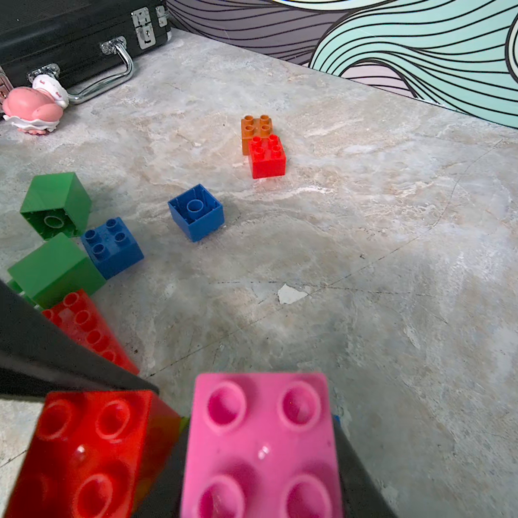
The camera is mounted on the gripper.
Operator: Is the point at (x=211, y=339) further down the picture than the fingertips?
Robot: nope
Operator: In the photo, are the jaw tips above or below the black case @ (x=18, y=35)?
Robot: below
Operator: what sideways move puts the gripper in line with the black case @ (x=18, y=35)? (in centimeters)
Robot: left 25.8
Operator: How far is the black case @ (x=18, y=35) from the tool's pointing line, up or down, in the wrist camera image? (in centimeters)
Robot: up 14.6
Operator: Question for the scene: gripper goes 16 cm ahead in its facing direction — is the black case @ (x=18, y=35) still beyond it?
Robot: yep
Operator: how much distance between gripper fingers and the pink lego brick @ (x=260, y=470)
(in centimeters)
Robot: 3.8
